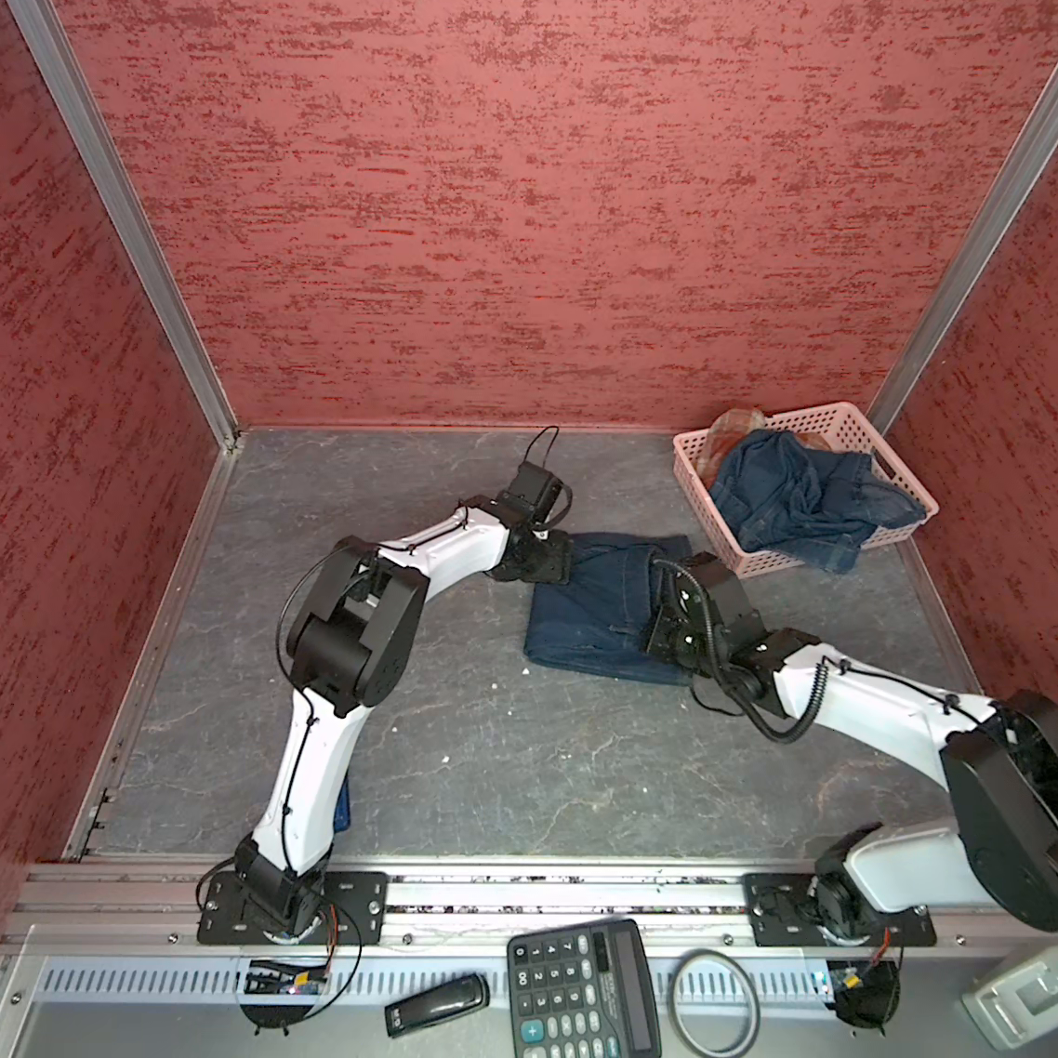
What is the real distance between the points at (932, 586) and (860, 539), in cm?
26.8
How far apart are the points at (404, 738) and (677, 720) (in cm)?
36.2
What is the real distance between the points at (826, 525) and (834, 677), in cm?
43.9
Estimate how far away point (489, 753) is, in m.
0.869
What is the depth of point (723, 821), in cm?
82.2
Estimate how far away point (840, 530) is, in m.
0.958
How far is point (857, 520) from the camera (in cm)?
94.0
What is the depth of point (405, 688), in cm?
92.3
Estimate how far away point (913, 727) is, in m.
0.507
